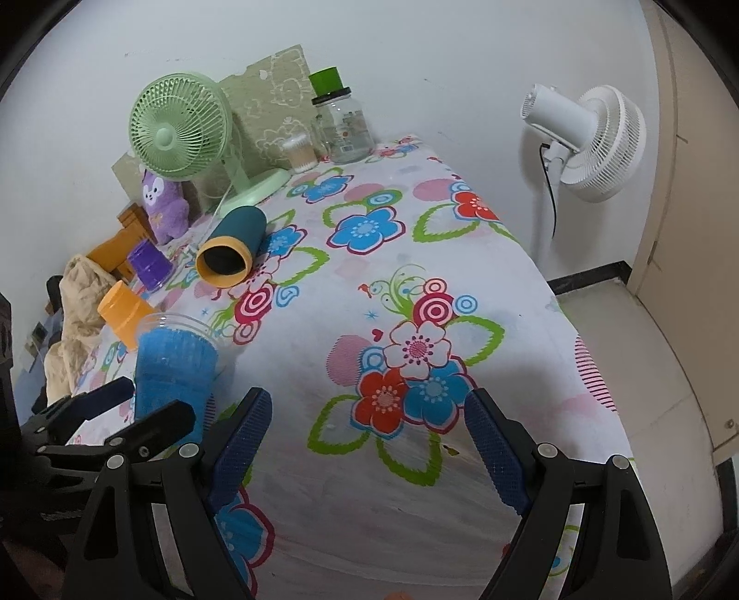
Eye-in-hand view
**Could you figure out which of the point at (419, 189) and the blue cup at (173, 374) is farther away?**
the point at (419, 189)

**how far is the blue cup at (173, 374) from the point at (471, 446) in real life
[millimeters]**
about 185 millimeters

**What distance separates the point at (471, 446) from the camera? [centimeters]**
about 12.3 centimeters

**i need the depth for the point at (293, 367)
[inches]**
about 7.5 inches

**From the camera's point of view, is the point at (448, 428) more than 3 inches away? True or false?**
true

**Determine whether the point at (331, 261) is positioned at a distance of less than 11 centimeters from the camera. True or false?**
false

